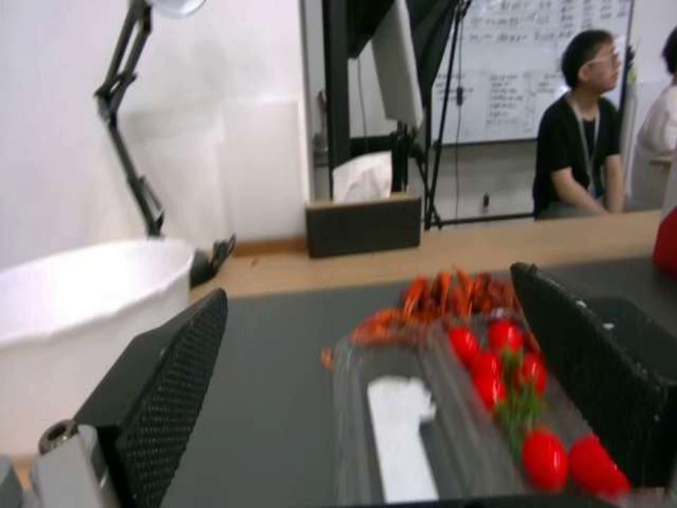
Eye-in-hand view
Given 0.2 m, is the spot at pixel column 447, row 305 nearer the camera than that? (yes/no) No.
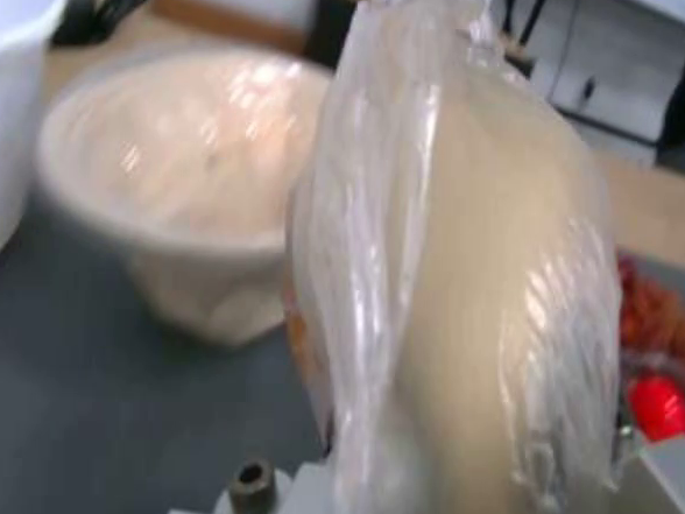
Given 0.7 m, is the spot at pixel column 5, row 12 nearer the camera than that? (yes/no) Yes.
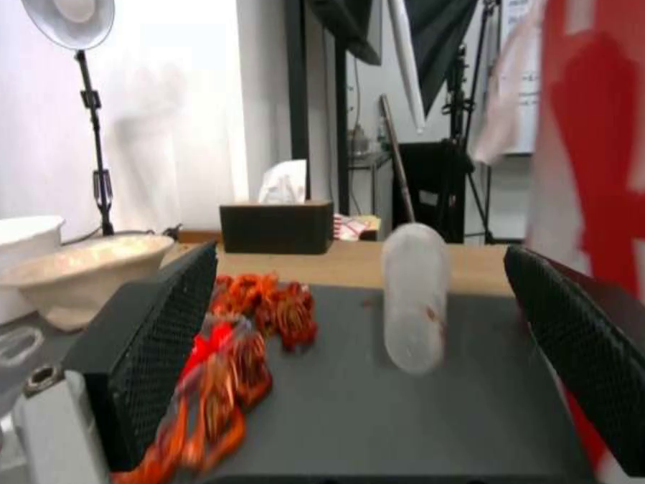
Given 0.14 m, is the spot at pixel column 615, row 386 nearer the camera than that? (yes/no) Yes.
